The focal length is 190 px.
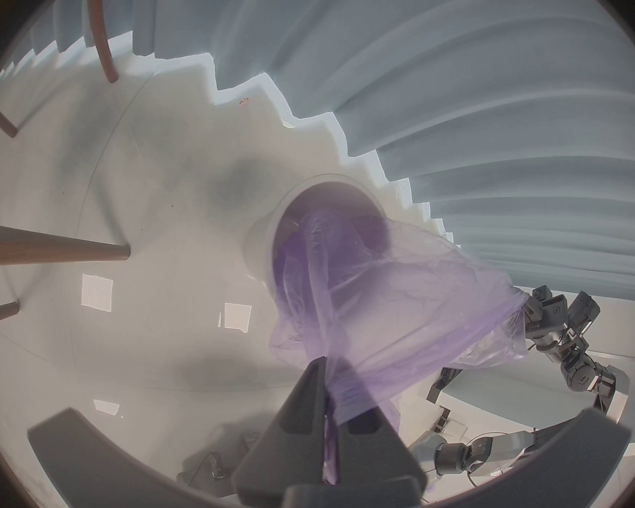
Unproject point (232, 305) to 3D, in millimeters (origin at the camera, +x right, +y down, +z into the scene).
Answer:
(-193, 116, 397)

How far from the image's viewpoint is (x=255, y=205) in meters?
0.420

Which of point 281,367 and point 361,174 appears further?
point 361,174

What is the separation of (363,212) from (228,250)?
29.3cm

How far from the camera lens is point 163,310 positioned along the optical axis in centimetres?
31.4

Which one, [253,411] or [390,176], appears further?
[390,176]

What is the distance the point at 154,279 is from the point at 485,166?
2.993ft

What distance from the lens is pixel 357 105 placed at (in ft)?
1.362

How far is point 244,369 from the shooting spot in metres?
0.407

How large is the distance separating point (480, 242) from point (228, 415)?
1386mm

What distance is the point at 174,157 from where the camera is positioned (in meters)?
0.313

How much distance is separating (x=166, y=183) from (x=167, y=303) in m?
0.243

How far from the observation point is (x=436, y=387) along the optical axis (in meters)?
1.121

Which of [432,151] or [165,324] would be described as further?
[432,151]

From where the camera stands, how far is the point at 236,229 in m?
0.400

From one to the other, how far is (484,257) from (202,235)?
1589 millimetres

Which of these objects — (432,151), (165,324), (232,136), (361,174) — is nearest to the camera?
(165,324)

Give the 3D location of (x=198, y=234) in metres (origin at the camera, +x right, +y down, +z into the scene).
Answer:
(-0.248, -0.042, 0.355)

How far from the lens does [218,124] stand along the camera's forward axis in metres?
0.354

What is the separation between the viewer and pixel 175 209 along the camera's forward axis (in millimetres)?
325

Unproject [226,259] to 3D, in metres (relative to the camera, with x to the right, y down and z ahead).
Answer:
(-0.201, 0.011, 0.390)

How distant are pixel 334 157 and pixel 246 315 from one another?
1.634ft

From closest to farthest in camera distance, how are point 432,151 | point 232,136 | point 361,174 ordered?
point 232,136 → point 432,151 → point 361,174
